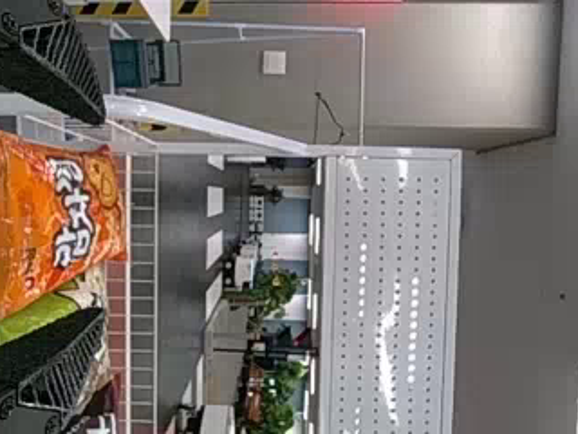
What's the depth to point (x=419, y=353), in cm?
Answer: Around 58.5 cm
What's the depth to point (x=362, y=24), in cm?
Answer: Around 214.1 cm
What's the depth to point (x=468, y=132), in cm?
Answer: Around 229.6 cm
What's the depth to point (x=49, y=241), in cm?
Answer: Around 36.4 cm
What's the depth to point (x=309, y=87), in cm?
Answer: Around 214.4 cm
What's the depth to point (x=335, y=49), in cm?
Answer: Around 213.5 cm
